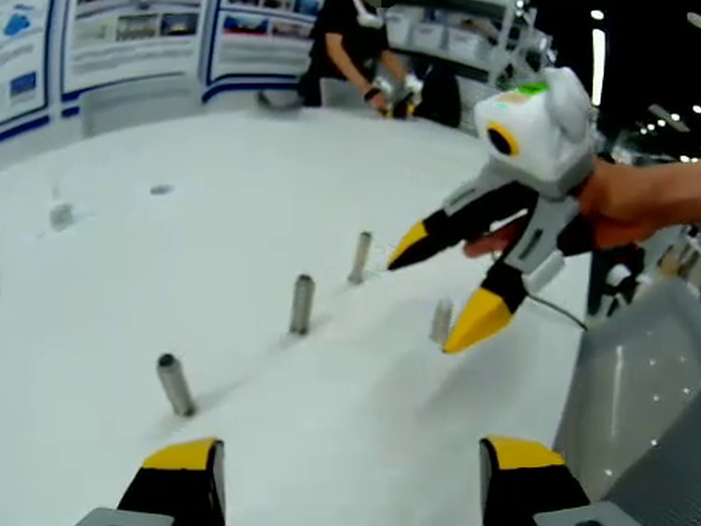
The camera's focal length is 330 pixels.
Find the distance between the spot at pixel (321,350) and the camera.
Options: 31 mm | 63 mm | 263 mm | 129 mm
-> 263 mm
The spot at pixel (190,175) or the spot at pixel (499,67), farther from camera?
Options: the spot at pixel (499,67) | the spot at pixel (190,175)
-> the spot at pixel (499,67)
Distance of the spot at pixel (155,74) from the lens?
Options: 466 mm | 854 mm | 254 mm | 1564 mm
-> 1564 mm
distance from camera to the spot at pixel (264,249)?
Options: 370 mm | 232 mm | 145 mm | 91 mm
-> 370 mm
